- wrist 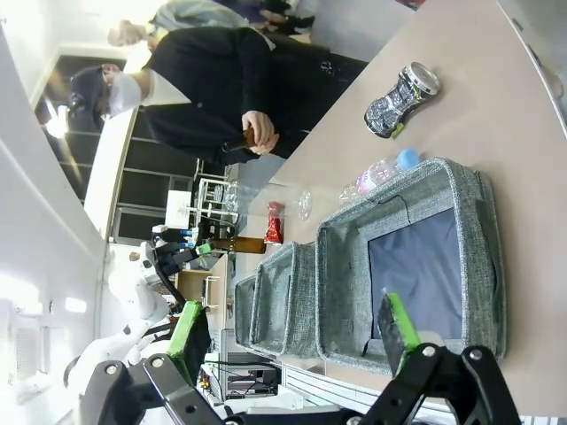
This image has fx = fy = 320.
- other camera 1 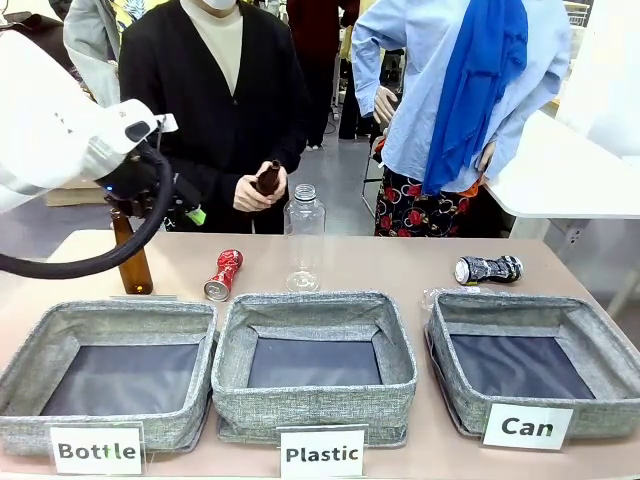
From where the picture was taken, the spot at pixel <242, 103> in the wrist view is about 89.9 centimeters away.
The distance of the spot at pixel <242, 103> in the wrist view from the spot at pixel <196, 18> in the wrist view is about 88.8 centimeters.
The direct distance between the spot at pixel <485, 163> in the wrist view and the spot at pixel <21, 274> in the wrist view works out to 322.0 centimeters.
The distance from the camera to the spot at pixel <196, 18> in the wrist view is 136.8 centimeters.
